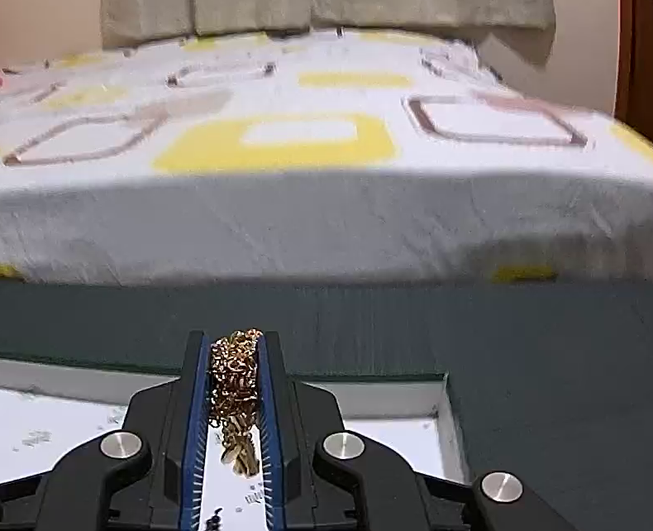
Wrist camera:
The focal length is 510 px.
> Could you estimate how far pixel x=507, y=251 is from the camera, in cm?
47.2 cm
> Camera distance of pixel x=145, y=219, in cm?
47.7 cm
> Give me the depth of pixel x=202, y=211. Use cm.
47.2 cm
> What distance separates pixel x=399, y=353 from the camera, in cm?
37.9 cm
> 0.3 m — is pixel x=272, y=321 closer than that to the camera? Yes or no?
No
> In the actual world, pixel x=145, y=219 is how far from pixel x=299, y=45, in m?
1.141 m
